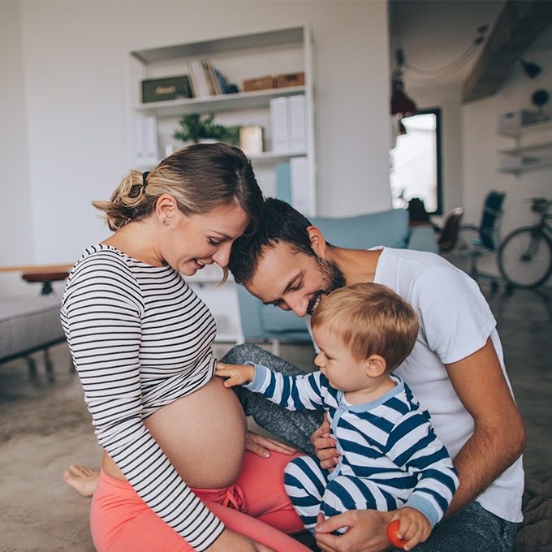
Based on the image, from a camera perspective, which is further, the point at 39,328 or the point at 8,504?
the point at 39,328

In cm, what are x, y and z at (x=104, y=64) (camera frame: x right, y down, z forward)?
(-153, -188, 388)

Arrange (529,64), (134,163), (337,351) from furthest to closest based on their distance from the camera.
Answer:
(529,64) > (134,163) > (337,351)

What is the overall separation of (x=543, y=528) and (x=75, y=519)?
1.28 metres

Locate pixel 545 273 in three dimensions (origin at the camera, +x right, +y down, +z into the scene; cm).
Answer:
(341, -4, 551)

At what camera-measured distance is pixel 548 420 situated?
1.80 metres

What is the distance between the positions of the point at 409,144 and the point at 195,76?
5.31m

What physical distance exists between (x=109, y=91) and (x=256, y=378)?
3.67m

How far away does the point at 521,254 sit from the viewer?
18.8 feet

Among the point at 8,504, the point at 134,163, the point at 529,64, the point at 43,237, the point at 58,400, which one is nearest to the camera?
the point at 8,504

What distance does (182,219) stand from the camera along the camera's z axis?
0.87 metres

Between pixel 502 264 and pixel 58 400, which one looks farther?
pixel 502 264

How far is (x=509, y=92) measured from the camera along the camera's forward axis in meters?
6.26

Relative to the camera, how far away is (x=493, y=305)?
14.7ft

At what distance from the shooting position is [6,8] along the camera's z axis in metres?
3.88

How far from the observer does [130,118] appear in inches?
134

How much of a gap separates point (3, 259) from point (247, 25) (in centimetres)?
295

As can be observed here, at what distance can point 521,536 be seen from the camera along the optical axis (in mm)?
1088

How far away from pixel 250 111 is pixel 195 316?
2999 mm

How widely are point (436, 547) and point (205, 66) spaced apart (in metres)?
3.36

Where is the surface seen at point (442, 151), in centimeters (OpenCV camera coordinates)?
(275, -206, 722)

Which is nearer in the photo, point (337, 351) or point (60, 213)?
point (337, 351)

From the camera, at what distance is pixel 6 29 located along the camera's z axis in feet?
12.8
